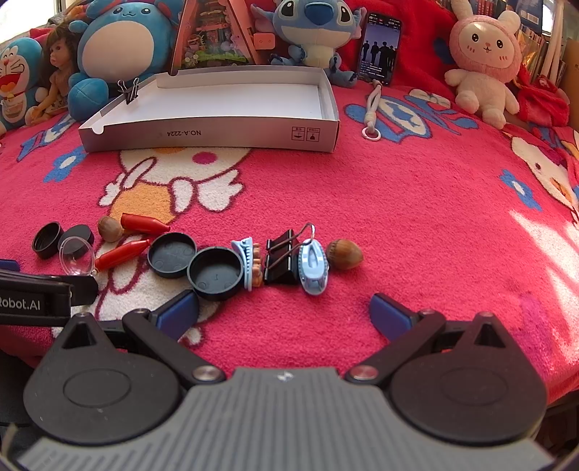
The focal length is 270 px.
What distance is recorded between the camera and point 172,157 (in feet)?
0.813

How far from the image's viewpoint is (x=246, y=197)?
211 mm

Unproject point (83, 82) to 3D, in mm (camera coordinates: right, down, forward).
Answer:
(-340, -249, 305)

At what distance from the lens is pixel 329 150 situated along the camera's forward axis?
0.257 m

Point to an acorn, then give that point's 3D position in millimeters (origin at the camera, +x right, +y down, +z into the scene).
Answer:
(345, 254), at (36, 14, 160)

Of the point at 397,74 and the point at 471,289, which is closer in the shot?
the point at 471,289

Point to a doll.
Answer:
(58, 73)

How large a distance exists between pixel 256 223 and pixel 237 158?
8.5 centimetres

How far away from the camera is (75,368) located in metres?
0.046

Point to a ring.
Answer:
(364, 133)

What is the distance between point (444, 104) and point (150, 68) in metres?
0.573

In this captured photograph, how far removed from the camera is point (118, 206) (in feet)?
0.653

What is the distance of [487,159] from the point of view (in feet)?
0.961

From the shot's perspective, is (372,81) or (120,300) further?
(372,81)

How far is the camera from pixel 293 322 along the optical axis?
142mm

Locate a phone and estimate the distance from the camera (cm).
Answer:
(378, 47), 44.0 cm

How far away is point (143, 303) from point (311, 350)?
0.101m

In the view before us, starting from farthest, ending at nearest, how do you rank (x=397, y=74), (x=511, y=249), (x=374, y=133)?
(x=397, y=74) > (x=374, y=133) > (x=511, y=249)

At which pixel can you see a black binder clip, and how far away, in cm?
(282, 261), 15.9 cm

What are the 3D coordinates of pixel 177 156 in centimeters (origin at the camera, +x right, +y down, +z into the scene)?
(-10.8, -7.4, 24.8)

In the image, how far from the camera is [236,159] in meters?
0.246

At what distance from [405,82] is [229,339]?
0.567m
